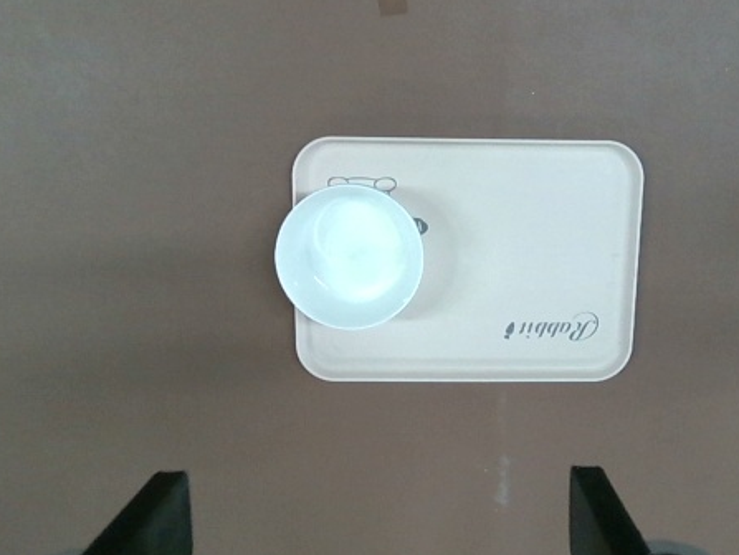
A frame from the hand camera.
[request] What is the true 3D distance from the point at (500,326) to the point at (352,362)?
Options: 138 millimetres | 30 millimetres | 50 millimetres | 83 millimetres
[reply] 138 millimetres
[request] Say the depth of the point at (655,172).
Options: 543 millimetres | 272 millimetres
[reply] 543 millimetres
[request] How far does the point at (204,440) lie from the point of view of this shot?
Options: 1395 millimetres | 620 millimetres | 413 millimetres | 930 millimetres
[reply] 620 millimetres
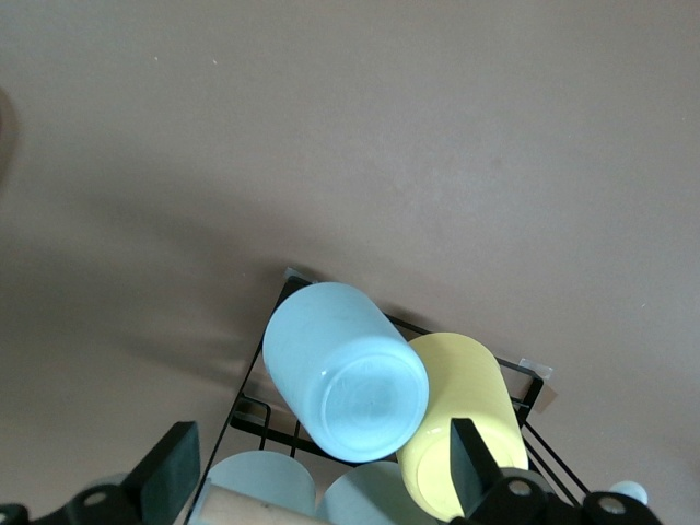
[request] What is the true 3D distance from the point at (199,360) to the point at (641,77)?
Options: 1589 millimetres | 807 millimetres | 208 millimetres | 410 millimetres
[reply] 410 millimetres
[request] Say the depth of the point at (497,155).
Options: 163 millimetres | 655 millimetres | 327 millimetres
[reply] 327 millimetres
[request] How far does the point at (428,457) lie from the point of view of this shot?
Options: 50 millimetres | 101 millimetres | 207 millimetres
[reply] 207 millimetres
